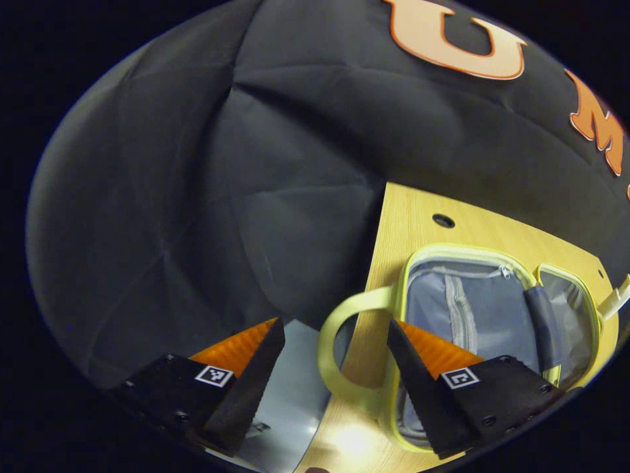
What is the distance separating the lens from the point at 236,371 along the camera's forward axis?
0.255 feet

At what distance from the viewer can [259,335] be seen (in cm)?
12.2

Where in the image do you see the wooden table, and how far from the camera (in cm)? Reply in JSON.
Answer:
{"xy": [417, 230], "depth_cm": 37.4}

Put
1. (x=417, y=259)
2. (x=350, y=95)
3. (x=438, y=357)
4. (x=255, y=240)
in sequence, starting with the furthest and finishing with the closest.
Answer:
(x=255, y=240), (x=350, y=95), (x=417, y=259), (x=438, y=357)

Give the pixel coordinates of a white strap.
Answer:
(615, 299)

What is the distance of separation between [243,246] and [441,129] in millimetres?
610

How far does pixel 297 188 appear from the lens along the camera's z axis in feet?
1.71

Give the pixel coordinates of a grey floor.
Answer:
(296, 387)

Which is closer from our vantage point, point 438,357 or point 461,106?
point 438,357

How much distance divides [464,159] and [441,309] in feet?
1.40

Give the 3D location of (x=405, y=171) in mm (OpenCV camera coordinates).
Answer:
(233, -196, 491)

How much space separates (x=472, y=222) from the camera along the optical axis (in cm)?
40.6

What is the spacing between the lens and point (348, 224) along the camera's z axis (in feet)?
1.95

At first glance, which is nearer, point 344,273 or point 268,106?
point 268,106

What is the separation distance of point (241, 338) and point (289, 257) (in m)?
0.52

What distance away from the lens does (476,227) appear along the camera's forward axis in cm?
38.8

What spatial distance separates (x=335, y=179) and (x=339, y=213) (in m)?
0.11

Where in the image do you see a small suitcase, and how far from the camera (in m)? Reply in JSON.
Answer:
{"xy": [476, 309], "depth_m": 0.207}

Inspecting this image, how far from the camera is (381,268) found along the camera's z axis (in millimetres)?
301

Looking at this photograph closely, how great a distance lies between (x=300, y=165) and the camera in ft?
1.62

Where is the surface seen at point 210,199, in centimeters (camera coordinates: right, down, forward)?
(-24.6, -9.8, 44.4)
